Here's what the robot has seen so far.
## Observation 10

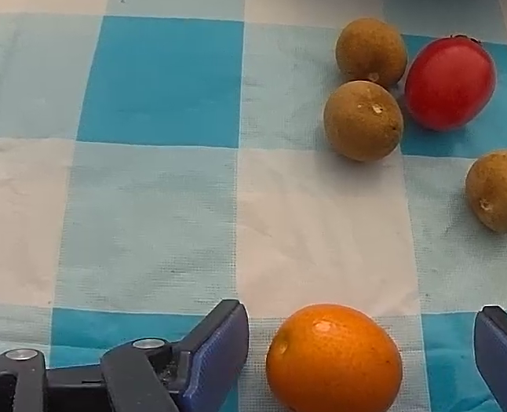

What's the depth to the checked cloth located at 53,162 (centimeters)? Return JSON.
{"estimate_cm": 19.2}
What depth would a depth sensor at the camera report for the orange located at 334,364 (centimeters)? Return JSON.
{"estimate_cm": 13.8}
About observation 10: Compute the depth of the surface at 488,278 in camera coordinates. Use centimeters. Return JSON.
{"estimate_cm": 18.1}
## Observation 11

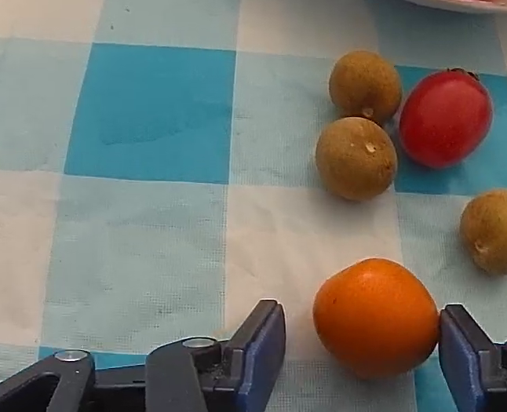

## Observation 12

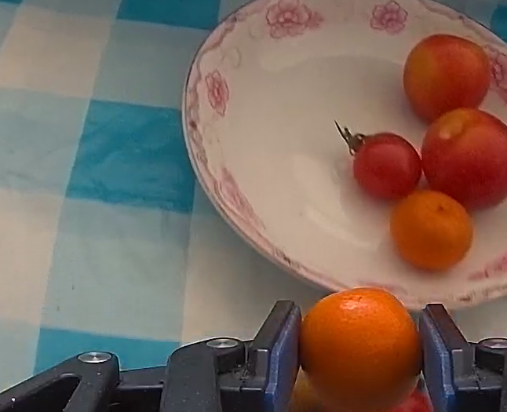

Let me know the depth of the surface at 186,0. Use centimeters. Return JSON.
{"estimate_cm": 31.8}
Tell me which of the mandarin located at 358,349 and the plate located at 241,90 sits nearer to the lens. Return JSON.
{"estimate": "mandarin"}
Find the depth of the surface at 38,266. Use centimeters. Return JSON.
{"estimate_cm": 22.9}
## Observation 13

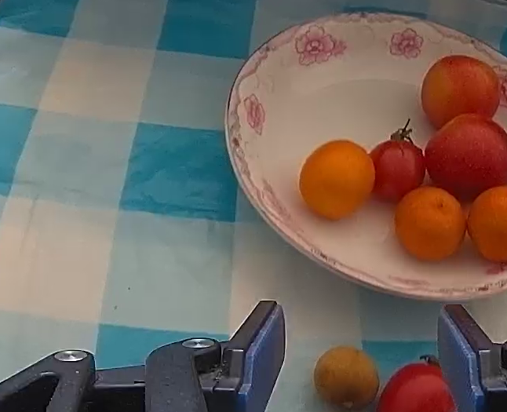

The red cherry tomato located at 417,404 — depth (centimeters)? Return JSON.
{"estimate_cm": 20.8}
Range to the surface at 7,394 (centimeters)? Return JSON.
{"estimate_cm": 8.8}
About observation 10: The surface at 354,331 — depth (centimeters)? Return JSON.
{"estimate_cm": 14.1}
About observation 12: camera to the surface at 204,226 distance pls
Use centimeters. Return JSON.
{"estimate_cm": 24.9}
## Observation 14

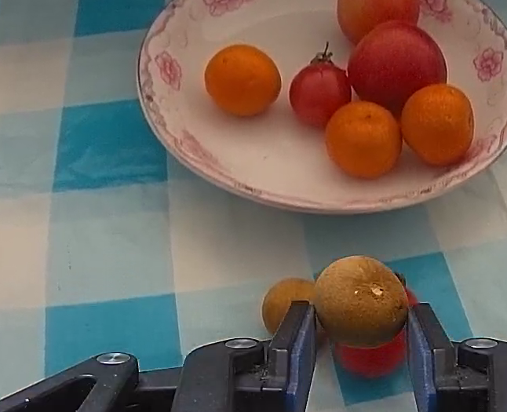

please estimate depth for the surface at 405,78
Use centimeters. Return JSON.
{"estimate_cm": 24.9}
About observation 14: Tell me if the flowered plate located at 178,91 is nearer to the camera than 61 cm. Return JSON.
{"estimate": true}
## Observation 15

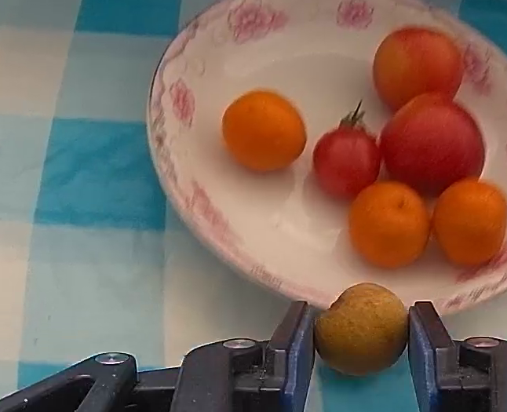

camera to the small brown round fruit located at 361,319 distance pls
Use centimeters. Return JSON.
{"estimate_cm": 14.3}
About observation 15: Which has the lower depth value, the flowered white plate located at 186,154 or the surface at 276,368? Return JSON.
{"estimate": "surface at 276,368"}
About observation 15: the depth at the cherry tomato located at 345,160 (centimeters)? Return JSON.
{"estimate_cm": 23.8}
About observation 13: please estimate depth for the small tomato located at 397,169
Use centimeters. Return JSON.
{"estimate_cm": 27.1}
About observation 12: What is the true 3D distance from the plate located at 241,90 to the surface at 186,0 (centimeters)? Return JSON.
{"estimate_cm": 8.5}
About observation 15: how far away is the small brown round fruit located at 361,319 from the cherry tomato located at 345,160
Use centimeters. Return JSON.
{"estimate_cm": 10.6}
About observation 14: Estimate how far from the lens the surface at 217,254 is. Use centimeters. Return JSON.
{"estimate_cm": 24.6}
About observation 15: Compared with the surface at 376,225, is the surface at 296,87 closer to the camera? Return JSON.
{"estimate": false}
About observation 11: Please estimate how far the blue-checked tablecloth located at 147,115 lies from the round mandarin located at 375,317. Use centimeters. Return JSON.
{"estimate_cm": 11.1}
